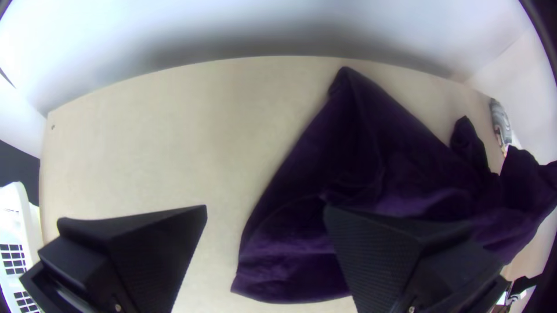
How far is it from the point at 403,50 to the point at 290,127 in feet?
1.455

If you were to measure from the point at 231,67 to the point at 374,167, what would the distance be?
15.6 centimetres

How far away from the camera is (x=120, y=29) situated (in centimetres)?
25.3

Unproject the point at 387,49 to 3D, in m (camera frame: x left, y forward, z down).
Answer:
(-0.297, 0.359, -0.267)

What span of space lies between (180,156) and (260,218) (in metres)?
0.080

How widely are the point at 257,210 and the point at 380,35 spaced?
1.465 ft

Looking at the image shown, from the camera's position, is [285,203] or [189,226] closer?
[189,226]

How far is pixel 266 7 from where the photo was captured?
0.283m

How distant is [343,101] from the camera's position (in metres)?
0.165

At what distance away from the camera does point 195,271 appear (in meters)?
0.130

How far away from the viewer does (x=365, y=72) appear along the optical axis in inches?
7.96

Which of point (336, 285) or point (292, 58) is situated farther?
point (292, 58)

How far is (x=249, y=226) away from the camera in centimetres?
14.1

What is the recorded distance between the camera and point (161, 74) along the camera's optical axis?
16.8 centimetres

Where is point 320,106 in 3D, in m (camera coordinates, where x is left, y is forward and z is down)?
(-0.053, 0.179, -0.050)

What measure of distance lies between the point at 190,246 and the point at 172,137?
0.098 meters

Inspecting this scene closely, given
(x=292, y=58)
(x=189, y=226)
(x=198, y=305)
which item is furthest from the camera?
(x=292, y=58)

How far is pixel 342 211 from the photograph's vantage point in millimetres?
85

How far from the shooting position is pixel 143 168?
14.4cm

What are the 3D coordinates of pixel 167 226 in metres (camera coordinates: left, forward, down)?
(0.038, 0.069, 0.026)

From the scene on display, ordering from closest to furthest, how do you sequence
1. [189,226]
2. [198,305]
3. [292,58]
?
[189,226] < [198,305] < [292,58]

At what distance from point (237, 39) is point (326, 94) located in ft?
0.899

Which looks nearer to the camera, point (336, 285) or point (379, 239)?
point (379, 239)
